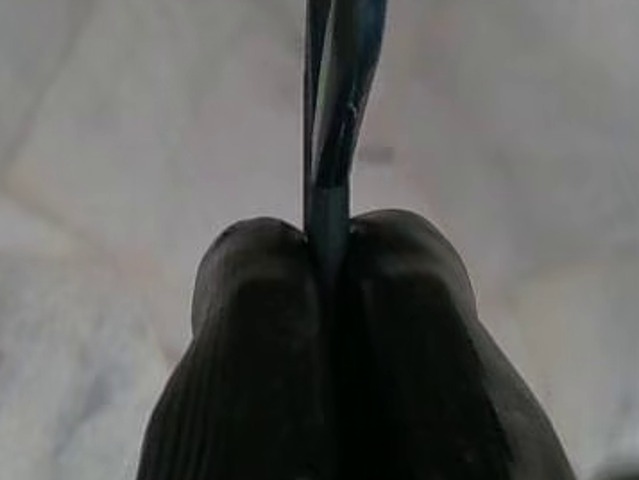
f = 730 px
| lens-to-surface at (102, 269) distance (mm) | 687 |
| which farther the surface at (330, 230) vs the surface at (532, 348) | surface at (532, 348) |
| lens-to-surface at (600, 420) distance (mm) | 587 |
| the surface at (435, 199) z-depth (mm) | 615 |
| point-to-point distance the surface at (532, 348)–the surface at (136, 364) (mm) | 352 |
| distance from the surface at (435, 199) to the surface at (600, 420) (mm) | 215 |
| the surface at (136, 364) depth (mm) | 675 |
